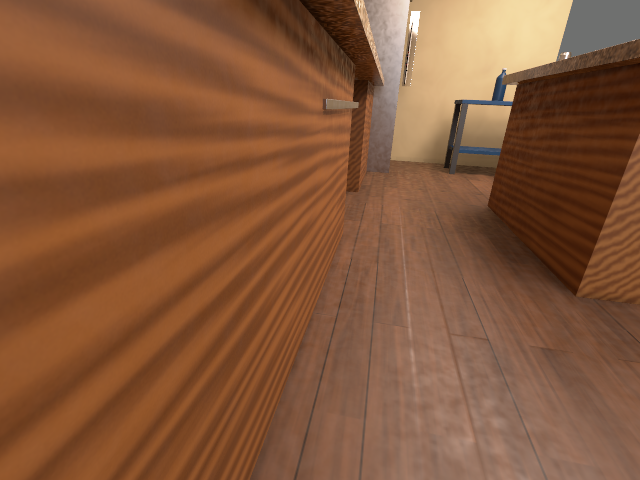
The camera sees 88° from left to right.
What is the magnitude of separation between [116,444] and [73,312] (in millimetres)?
137

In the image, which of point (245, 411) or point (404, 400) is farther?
point (404, 400)

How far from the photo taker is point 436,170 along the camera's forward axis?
4.138m

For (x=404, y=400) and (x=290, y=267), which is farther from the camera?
(x=404, y=400)

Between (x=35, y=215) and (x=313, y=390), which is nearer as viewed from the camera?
(x=35, y=215)

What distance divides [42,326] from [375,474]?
721 mm

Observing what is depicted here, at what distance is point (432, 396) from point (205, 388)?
0.683m

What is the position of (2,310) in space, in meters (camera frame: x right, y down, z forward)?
(-0.174, 0.039, 0.182)

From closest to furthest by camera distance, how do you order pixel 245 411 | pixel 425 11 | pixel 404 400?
pixel 245 411, pixel 404 400, pixel 425 11

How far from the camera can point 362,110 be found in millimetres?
2678

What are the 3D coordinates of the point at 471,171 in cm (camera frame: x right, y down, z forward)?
(191.4, -86.5, 417.8)

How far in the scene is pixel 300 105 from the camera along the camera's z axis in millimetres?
733

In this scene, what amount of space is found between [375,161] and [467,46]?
75.70 inches

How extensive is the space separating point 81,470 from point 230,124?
0.368m

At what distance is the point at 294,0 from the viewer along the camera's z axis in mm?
611

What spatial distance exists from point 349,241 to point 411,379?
3.325 ft

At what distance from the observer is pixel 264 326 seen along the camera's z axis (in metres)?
0.656

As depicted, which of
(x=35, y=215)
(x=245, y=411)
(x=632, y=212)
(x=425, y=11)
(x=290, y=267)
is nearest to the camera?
(x=35, y=215)

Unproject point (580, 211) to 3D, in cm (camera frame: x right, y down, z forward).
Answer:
(113.8, -12.5, 144.5)

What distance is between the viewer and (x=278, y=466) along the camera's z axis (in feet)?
2.308

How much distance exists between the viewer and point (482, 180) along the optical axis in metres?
3.671

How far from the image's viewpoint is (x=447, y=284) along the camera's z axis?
1.464 meters

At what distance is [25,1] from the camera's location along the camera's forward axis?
176mm
